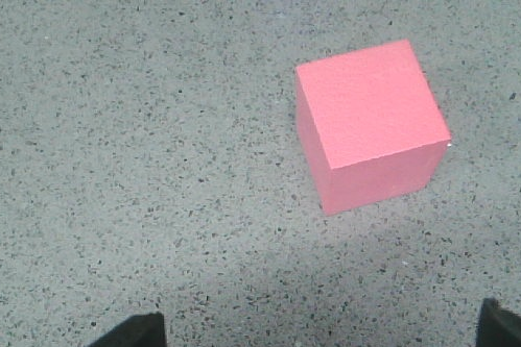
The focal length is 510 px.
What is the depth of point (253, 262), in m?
0.274
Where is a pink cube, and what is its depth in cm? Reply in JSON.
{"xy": [374, 134], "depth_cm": 23.8}
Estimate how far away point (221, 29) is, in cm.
32.6
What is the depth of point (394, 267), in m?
0.276
